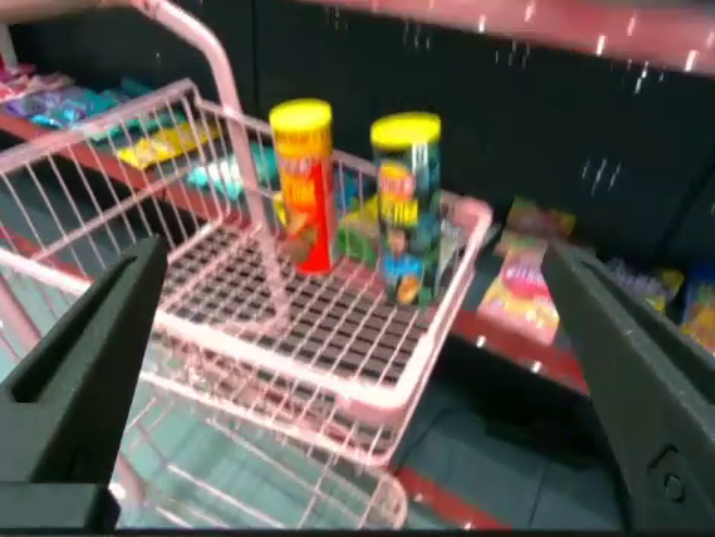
Along the camera's viewing axis, the green can @ (407, 200) is 0.508 m out.
In the real scene, the red can @ (304, 187) and the green can @ (407, 200) are separated by 0.129 m, point to point.
A string stretched from point (502, 302) to point (102, 87) would measure 1.273 m.
Measured point to point, point (694, 246) and point (618, 249) are 0.108 m apart.
Between point (102, 87) and the red can @ (304, 187), the nearer to the camera turns out to be the red can @ (304, 187).
The 3D distance between point (528, 163) and point (678, 308) comes to 0.331 m.
